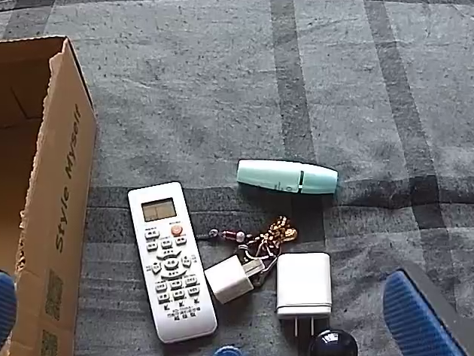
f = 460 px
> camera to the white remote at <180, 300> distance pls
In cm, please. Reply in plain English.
In this image, the depth of the white remote at <180, 300> is roughly 34.5 cm.
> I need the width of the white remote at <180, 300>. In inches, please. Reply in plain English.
The real-world width of the white remote at <180, 300> is close to 1.8 in.
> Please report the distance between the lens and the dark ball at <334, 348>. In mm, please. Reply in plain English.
The dark ball at <334, 348> has a depth from the camera of 300 mm.
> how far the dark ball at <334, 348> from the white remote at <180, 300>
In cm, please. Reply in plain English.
The distance of the dark ball at <334, 348> from the white remote at <180, 300> is about 12.3 cm.
